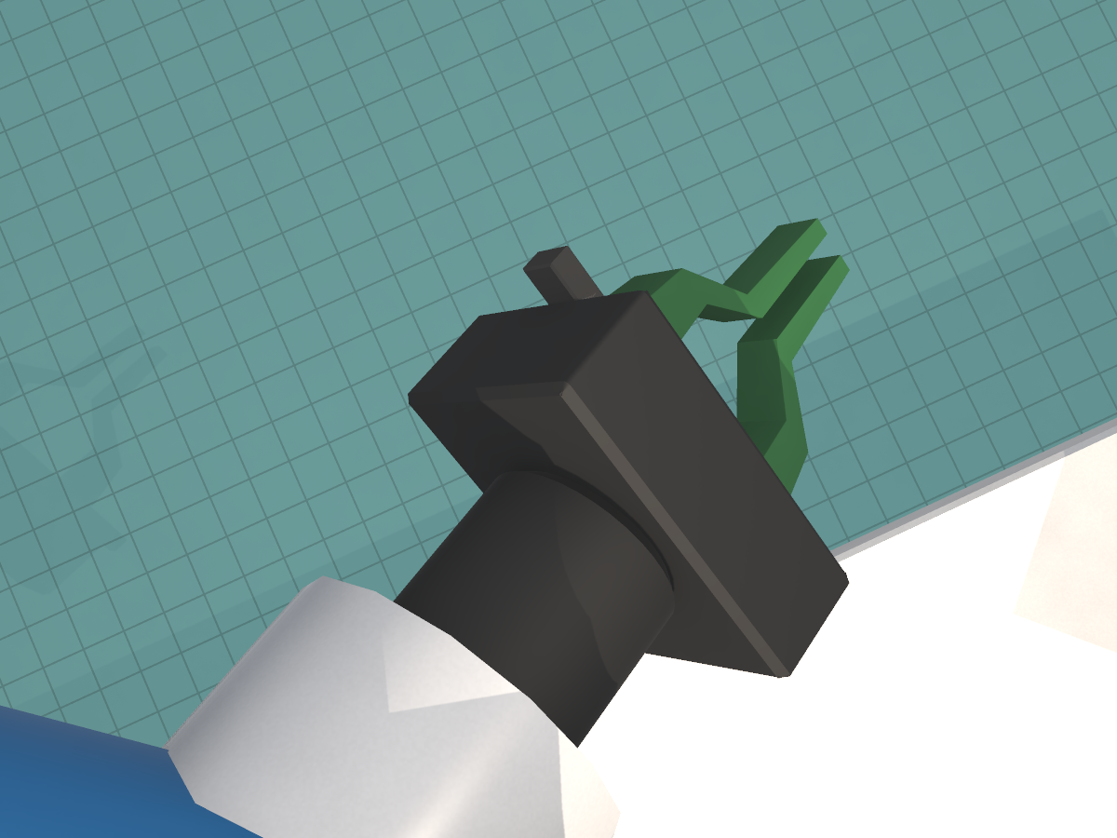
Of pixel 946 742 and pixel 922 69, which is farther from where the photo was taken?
pixel 922 69

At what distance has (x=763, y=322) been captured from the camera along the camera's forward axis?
28.7cm

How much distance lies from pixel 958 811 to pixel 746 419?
0.674ft

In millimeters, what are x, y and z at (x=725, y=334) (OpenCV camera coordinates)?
(143, -72, 1132)

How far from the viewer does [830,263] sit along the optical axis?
11.43 inches

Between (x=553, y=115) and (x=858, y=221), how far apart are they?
279mm

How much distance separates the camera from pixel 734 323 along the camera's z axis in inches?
44.62

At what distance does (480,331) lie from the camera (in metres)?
0.264

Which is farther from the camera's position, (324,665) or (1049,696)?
(1049,696)

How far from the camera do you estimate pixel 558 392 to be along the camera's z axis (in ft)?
0.725

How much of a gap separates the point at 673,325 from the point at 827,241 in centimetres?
91.6

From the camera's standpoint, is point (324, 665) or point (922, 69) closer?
point (324, 665)

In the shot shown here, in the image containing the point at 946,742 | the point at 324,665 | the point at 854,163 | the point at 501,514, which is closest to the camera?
the point at 324,665

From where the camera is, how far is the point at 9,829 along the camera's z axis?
182mm

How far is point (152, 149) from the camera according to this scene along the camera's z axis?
1148 millimetres

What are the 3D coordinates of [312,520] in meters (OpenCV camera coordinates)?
(-0.207, 0.085, 1.118)

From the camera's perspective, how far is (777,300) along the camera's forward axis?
0.292m

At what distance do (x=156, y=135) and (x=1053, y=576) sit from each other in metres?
0.929

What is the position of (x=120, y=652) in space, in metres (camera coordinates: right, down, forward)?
(-0.366, 0.195, 1.108)

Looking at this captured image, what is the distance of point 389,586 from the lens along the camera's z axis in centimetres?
111.3

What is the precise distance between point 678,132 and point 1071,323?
37.4 centimetres

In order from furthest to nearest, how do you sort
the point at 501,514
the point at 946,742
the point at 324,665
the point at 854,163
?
1. the point at 854,163
2. the point at 946,742
3. the point at 501,514
4. the point at 324,665

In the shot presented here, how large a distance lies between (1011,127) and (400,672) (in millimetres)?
1074
